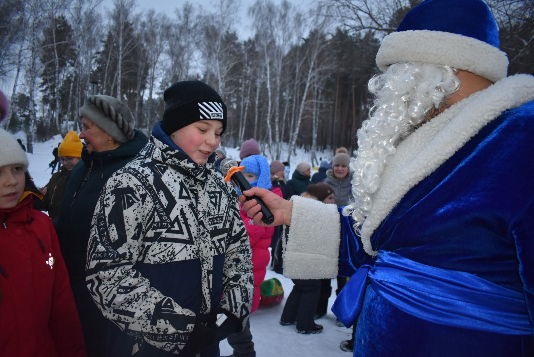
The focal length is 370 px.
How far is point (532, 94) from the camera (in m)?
0.716
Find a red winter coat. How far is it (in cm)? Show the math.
Position in the image: (258, 250)
Edge pixels: (254, 311), (273, 188)
Apparent size = √((273 − 254)² + (311 − 188)²) = 124 px
Real size ≈ 65.1 cm
Depth = focal length × real size ÷ apparent size = 370 × 65.1 ÷ 124 = 194.2 cm
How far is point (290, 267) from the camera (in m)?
1.026
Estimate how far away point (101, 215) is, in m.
0.932
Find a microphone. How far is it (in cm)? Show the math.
Position in the image: (243, 185)
Edge pixels: (222, 159), (272, 222)
Apparent size = √((272 − 222)² + (222 − 159)²) = 80 px
Real size ≈ 23.1 cm
Depth = focal length × real size ÷ apparent size = 370 × 23.1 ÷ 80 = 106.8 cm
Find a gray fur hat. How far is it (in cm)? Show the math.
Position in the image: (110, 116)
Edge pixels: (86, 100), (134, 133)
Apparent size = √((134 − 86)² + (133 − 100)²) = 58 px
Real size ≈ 22.1 cm
Depth = focal length × real size ÷ apparent size = 370 × 22.1 ÷ 58 = 141.0 cm
